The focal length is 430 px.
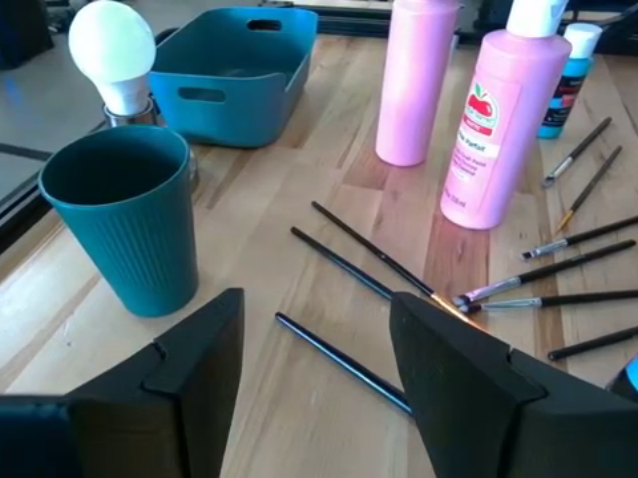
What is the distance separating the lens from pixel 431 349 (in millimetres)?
85

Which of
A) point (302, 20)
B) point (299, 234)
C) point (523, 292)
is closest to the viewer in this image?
point (523, 292)

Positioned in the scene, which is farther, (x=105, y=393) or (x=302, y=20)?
(x=302, y=20)

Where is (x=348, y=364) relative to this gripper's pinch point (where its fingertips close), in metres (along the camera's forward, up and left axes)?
(0.142, -0.053, -0.016)

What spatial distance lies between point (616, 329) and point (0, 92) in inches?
132.24

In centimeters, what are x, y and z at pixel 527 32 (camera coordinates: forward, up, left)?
(25.8, 11.9, -11.9)

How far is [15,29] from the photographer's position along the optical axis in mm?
2864

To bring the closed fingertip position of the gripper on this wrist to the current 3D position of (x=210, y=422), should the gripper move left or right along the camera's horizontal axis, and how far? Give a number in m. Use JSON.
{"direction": "left", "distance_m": 0.019}

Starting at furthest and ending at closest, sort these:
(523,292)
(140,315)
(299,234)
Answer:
(299,234)
(523,292)
(140,315)

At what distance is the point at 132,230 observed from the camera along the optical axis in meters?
0.219

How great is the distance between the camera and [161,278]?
256mm

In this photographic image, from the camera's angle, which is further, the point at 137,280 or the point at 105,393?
the point at 137,280

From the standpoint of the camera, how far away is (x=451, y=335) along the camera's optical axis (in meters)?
0.082

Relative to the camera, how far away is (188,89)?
389 mm

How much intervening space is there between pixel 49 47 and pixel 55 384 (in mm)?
3842

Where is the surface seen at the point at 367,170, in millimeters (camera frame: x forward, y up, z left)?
(406, 64, -44)

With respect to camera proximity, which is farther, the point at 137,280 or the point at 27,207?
the point at 27,207

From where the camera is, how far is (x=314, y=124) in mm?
469

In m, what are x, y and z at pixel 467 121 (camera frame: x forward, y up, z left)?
(0.301, 0.080, -0.100)

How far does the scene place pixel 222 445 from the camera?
0.272 feet

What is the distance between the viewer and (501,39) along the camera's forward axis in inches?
10.44

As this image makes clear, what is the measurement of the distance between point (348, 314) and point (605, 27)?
573 mm

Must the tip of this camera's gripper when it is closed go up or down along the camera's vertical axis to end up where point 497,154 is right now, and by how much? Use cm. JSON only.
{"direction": "up", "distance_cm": 7.6}

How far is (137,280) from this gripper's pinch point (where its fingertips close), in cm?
17.7

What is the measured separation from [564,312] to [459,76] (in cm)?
37.0

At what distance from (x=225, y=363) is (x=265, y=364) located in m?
0.183

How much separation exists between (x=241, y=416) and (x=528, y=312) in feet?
0.633
